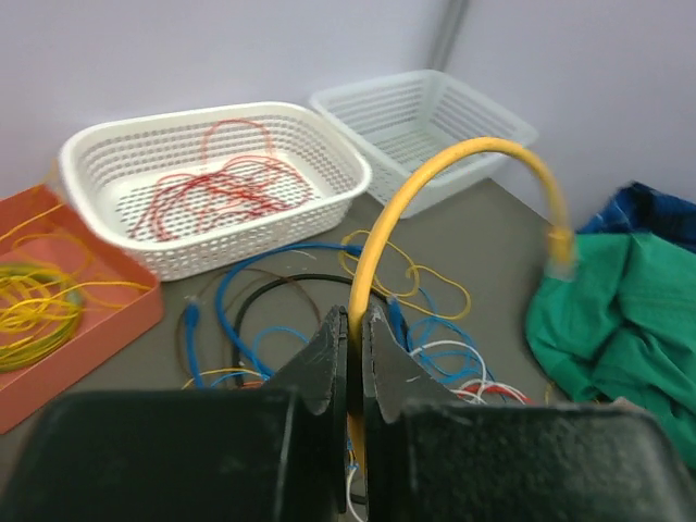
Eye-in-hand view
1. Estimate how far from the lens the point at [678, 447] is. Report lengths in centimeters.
44
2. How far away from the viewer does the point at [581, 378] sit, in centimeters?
49
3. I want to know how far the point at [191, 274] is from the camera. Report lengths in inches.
20
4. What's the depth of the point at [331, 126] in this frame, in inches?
25
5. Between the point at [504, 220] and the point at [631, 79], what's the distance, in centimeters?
27
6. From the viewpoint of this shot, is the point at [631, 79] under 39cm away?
no
